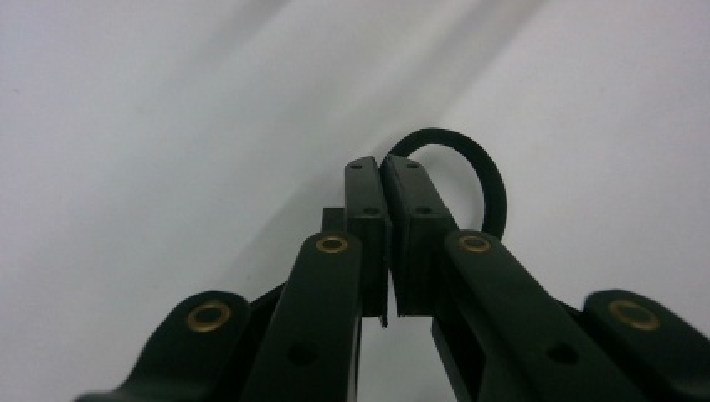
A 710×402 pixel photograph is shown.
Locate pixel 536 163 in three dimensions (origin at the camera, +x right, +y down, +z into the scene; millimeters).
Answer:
(64, -14, 129)

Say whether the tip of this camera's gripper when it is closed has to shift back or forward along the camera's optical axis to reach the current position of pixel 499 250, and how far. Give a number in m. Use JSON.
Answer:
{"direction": "back", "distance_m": 0.036}

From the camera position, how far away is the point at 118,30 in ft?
0.43

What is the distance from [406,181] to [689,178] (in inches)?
4.38

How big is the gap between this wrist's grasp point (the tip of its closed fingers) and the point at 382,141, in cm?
2.8

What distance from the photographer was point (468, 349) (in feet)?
0.24

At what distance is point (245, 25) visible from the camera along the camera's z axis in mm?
132

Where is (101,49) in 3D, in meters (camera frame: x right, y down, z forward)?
(-0.091, -0.055, 0.129)

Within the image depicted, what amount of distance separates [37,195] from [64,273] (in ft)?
0.09

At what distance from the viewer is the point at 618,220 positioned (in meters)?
0.13

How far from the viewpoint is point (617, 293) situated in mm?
64

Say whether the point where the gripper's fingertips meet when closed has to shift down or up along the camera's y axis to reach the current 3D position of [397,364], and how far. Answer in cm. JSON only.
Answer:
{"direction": "down", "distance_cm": 5.1}

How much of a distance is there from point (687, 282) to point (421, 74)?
0.384 feet

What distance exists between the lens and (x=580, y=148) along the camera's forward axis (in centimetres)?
13.0

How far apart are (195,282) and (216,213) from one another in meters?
0.02

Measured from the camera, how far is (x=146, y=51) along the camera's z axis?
0.426 feet

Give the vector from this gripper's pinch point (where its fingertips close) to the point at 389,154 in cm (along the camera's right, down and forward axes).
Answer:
(0.2, -1.8, 1.4)

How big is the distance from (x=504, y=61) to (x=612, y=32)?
0.144ft

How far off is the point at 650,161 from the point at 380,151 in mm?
97

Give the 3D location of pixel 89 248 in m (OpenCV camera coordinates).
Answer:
(-0.088, 0.016, 0.120)

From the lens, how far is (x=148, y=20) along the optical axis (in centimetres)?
13.1

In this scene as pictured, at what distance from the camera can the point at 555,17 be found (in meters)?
0.14
